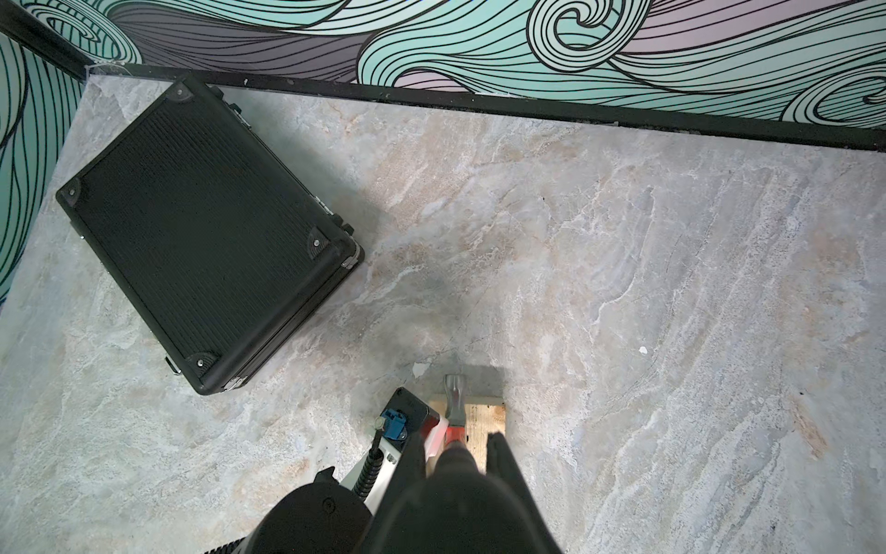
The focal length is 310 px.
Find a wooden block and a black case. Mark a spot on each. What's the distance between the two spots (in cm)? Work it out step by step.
Wooden block: at (484, 408), depth ≈ 31.6 cm
Black case: at (225, 252), depth ≈ 33.4 cm
Difference in the image plane ≈ 31.4 cm
Depth difference = 33.4 - 31.6 = 1.8 cm
Distance = √(difference in the image plane² + depth difference²) = √(31.4² + 1.8²) = 31.5 cm
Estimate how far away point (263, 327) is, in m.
0.319
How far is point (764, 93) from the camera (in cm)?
37.2
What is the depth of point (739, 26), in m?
0.309
